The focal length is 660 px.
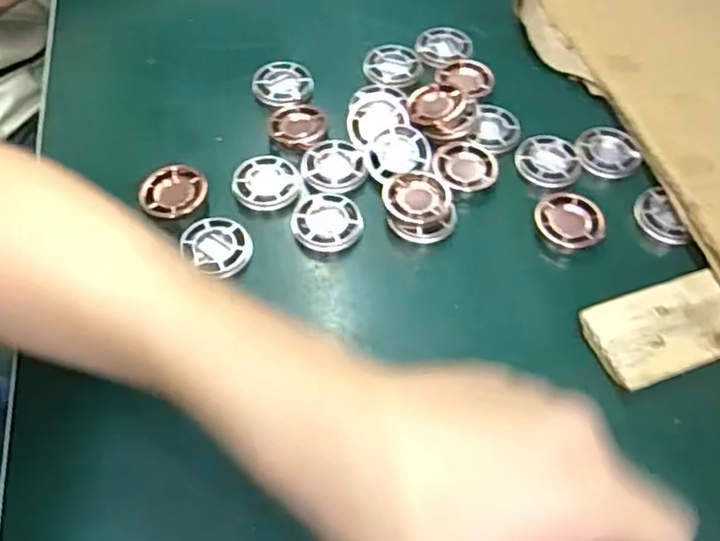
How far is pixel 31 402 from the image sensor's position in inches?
11.87

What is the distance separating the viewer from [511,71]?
0.488m

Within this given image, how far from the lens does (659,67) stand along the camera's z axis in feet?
1.498

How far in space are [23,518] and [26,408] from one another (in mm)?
48

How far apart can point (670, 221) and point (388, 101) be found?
0.620ft

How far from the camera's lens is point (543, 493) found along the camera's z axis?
187 millimetres

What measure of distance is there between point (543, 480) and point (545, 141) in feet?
0.922

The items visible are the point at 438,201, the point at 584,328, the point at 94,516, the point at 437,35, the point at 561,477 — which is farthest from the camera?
the point at 437,35

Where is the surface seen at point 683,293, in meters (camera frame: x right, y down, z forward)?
(0.174, 0.012, 0.355)

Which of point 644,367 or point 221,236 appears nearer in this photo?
point 644,367

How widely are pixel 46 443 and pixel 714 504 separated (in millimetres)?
317

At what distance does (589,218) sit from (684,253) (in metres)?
0.061

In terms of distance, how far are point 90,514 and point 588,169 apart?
1.115 feet

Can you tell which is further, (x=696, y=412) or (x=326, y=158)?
(x=326, y=158)

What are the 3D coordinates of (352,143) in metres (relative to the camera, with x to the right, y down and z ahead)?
(-0.004, -0.080, 0.416)

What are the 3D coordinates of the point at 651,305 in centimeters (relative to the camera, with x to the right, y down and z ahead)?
(15.5, 1.9, 35.1)

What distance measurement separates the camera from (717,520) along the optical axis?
31.5cm

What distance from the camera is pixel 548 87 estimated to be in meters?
0.472

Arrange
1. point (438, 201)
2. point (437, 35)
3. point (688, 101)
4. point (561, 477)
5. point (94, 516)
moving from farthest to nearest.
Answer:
point (437, 35)
point (688, 101)
point (438, 201)
point (94, 516)
point (561, 477)

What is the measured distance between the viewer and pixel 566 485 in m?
0.188

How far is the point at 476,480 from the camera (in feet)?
0.627

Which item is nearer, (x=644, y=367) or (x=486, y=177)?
(x=644, y=367)

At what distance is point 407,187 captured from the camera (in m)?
0.392
